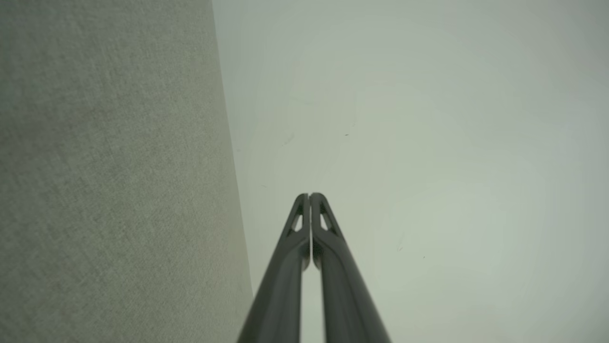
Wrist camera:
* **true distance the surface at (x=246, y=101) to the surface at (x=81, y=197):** 49 cm.
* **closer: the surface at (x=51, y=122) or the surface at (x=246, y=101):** The surface at (x=51, y=122).
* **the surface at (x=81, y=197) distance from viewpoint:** 12 cm.
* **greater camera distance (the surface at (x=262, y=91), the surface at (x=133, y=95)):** The surface at (x=262, y=91).
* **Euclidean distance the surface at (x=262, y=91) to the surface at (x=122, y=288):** 48 cm.
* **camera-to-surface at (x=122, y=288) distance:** 15 cm.
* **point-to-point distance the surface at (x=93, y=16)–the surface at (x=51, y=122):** 6 cm.
